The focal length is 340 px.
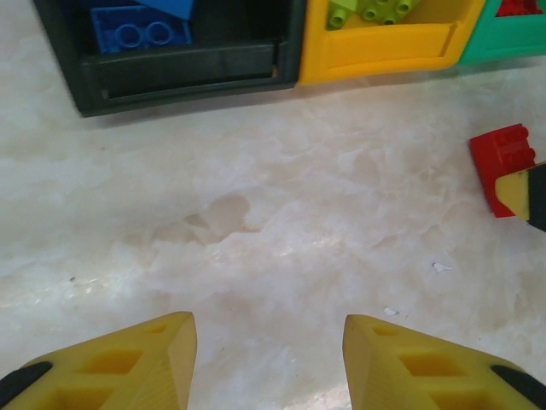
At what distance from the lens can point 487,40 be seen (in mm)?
224

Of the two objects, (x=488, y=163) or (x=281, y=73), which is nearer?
(x=281, y=73)

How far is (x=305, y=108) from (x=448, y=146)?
0.390 ft

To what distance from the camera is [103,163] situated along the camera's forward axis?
0.628 ft

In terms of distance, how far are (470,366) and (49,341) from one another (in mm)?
192

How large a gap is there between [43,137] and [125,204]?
58 mm

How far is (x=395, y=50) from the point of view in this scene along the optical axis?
0.21 metres

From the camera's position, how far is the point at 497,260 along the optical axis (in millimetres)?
256

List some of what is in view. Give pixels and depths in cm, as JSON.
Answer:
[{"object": "black container", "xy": [188, 73], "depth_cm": 17.3}]

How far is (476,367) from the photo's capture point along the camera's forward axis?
0.207ft

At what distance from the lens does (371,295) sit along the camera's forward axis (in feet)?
0.74

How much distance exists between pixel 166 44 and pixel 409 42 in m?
0.15

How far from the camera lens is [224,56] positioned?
0.571 ft

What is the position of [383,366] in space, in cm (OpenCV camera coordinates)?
(2.3, 3.1, 6.5)

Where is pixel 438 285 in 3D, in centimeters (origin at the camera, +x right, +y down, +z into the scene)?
(12.3, 5.6, 23.9)

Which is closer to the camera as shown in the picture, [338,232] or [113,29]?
[113,29]

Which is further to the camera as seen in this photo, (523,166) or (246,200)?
(523,166)

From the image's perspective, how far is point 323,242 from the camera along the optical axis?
0.22m
